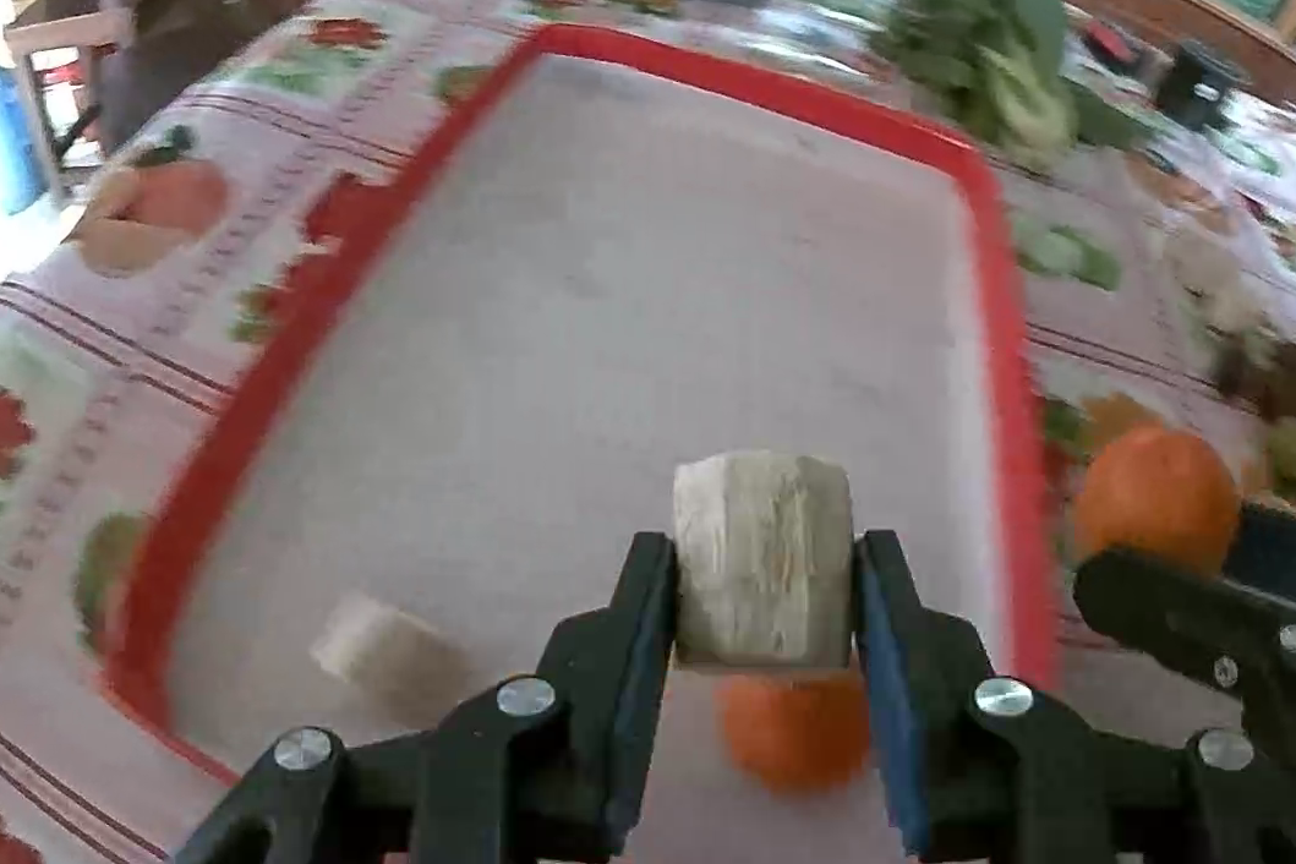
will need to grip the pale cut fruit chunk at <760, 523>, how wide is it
0.026 meters

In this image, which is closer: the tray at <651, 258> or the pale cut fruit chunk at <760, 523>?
the pale cut fruit chunk

